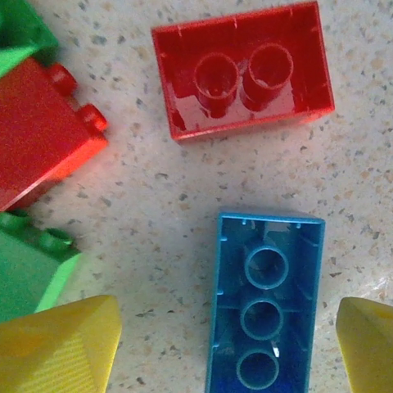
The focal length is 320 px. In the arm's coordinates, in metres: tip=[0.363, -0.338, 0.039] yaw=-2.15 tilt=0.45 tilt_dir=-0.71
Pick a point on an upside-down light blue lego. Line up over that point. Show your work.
Upside-down light blue lego: pixel (266, 314)
Spot straight below the gripper: (226, 304)
Offset right in the image ≈ 0.012 m
Offset up in the image ≈ -0.004 m
Image right, in the arm's axes = (cos(yaw), sin(yaw)) = (cos(-2.15), sin(-2.15)) = (-0.547, -0.837)
Image up, in the arm's axes = (-sin(yaw), cos(yaw)) = (0.837, -0.547)
Move = offset right × image right + offset up × image up = 0.012 × (-0.547, -0.837) + (-0.004) × (0.837, -0.547) = (-0.010, -0.008) m
New position = tip + move = (0.363, -0.338) + (-0.010, -0.008) = (0.353, -0.346) m
Length of the move = √((-0.010)² + (-0.008)²) = 0.013 m
Lined up already (within 0.02 m)? 0.013 < 0.02, so yes
